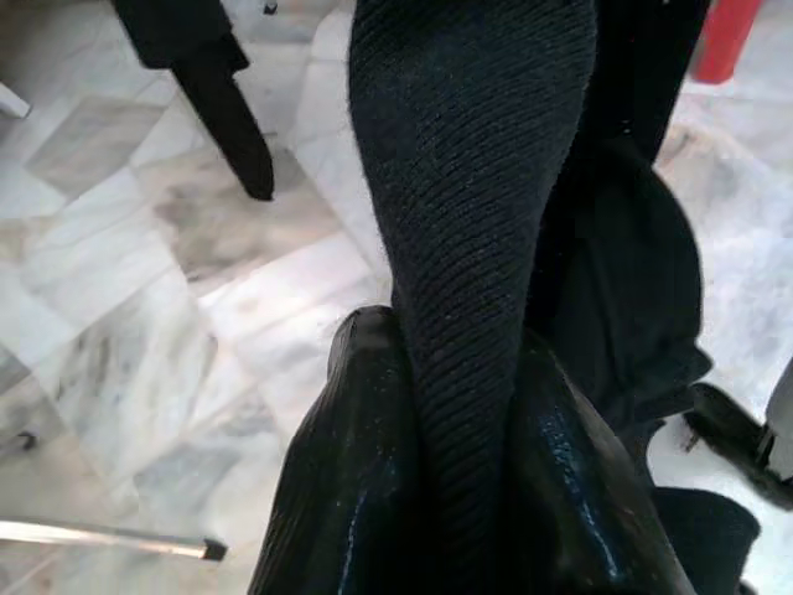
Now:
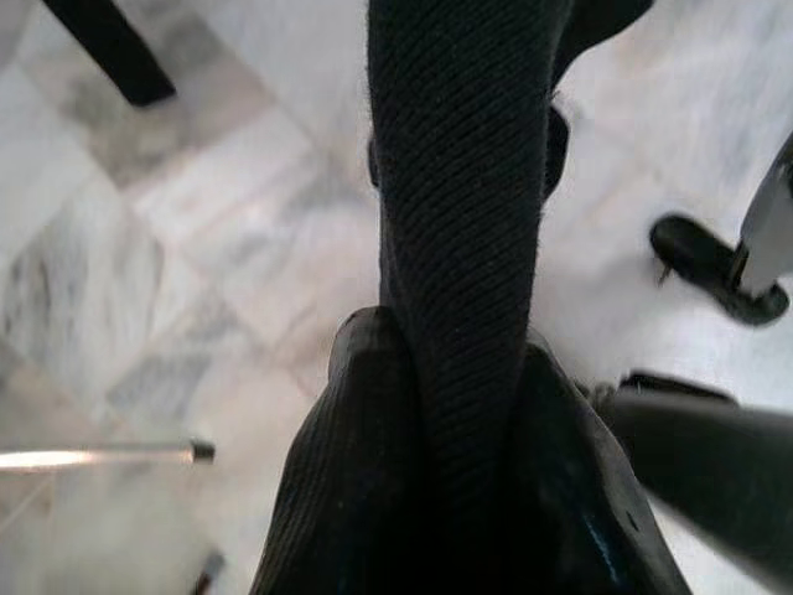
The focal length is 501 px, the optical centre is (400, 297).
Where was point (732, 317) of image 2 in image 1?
[762, 497]
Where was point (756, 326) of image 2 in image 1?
[788, 512]
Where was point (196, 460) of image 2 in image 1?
[206, 557]
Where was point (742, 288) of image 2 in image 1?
[771, 468]
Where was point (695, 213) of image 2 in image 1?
[724, 386]
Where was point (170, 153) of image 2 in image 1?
[240, 259]
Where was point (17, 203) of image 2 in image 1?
[98, 283]
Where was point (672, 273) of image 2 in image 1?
[699, 442]
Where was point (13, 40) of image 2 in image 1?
[131, 149]
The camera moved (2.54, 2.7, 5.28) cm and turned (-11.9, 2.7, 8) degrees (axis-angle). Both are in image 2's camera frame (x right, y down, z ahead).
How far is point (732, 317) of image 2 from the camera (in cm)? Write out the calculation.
Match in image 1: (762, 497)
Lens distortion: small
With the camera's turn undone = (762, 497) rotated by (11.9, -2.7, -8) degrees = (727, 335)
Shift in y = 335 - 317 = 18 px
Pixels from centre = 335 - 297 = 38 px
Depth = (focal length * move down - pixels from centre * move ahead) / shift = (501 * 2.7 - 38 * 5.28) / 18 = (1352.7 - 200.64) / 18 = 1152.06 / 18 = 64.0 cm
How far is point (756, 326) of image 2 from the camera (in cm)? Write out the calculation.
Match in image 1: (788, 512)
Lens distortion: small
With the camera's turn undone = (788, 512) rotated by (11.9, -2.7, -8) degrees = (750, 344)
Shift in y = 344 - 326 = 18 px
Pixels from centre = 344 - 297 = 47 px
Depth = (focal length * move down - pixels from centre * move ahead) / shift = (501 * 2.7 - 47 * 5.28) / 18 = (1352.7 - 248.16) / 18 = 1104.54 / 18 = 61.4 cm
